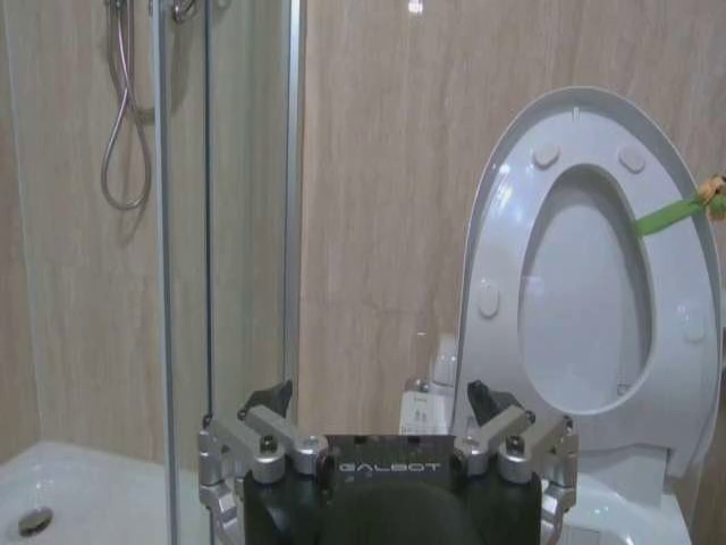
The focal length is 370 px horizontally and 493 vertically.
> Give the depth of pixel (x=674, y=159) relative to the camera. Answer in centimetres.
58.1 cm.
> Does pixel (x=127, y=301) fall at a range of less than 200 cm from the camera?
Yes.
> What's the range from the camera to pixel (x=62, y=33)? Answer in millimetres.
1012 mm.
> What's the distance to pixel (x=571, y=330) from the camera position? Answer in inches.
24.6 in.
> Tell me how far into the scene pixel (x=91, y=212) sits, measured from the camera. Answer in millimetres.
1060 mm.
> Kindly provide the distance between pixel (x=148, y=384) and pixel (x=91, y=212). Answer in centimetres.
40.8 cm.
